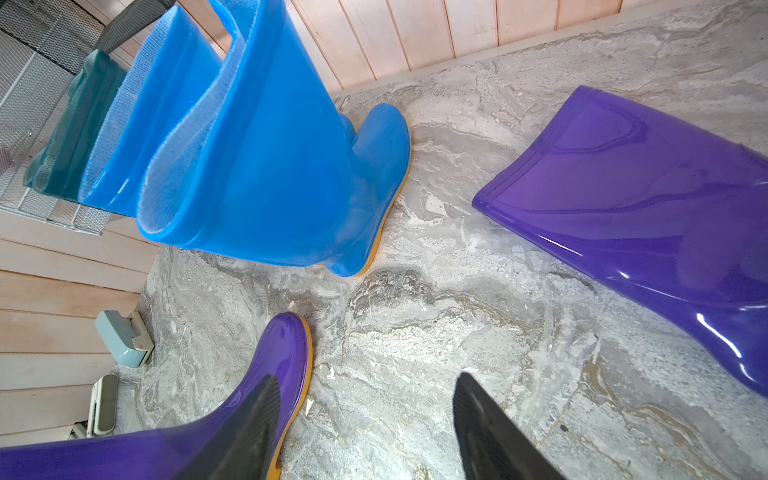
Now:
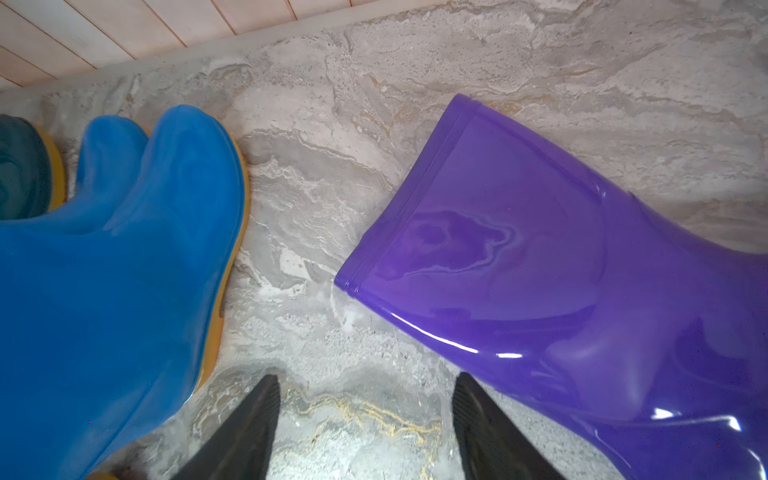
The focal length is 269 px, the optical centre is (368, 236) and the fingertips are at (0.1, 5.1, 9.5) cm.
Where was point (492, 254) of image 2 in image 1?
[603, 186]
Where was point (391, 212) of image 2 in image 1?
[519, 162]
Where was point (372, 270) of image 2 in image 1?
[501, 194]
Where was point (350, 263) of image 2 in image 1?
[485, 189]
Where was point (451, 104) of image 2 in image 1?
[574, 92]
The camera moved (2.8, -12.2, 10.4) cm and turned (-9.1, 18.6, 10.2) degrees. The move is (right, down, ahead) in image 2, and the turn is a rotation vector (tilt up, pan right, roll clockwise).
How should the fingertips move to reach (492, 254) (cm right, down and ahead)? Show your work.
Same point in image 1: (603, 186)
Lens distortion: small
Corrected for the turn = (603, 186) rotated by (9.1, -18.6, -10.2) degrees = (474, 125)
Disparity in y = 125 - 254 = -129 px
Pixels from centre = 125 - 236 = -111 px
Depth = (focal length * move down - pixels from centre * move ahead) / disparity = (269 * (-12.2) - (-111) * 10.4) / (-129) = (-3281.8 - (-1154.4)) / (-129) = -2127.4 / (-129) = 16.5 cm
Right of the camera = (x - centre x) * depth / focal length = (492 - 368) * 16.5 / 269 = 7.6 cm
Down from the camera = (y - centre y) * depth / focal length = (254 - 236) * 16.5 / 269 = 1.1 cm
From the fingertips = (right, down, depth) - fingertips = (7.6, 1.1, 16.5) - (0.1, 5.1, 9.5) = (7.5, -4.0, 7.0) cm
Would the fingertips close on that exact spot? no
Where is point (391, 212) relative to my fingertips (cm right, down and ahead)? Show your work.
Same point in image 1: (519, 162)
Lens distortion: small
Corrected for the turn = (519, 162) rotated by (9.1, -18.6, -10.2) degrees = (407, 107)
Disparity in y = 107 - 212 = -105 px
Pixels from centre = 107 - 236 = -129 px
Depth = (focal length * move down - pixels from centre * move ahead) / disparity = (269 * (-12.2) - (-129) * 10.4) / (-105) = (-3281.8 - (-1341.6)) / (-105) = -1940.2 / (-105) = 18.5 cm
Right of the camera = (x - centre x) * depth / focal length = (391 - 368) * 18.5 / 269 = 1.6 cm
Down from the camera = (y - centre y) * depth / focal length = (212 - 236) * 18.5 / 269 = -1.7 cm
From the fingertips = (right, down, depth) - fingertips = (1.6, -1.7, 18.5) - (0.1, 5.1, 9.5) = (1.5, -6.8, 9.0) cm
Would the fingertips close on that exact spot? no
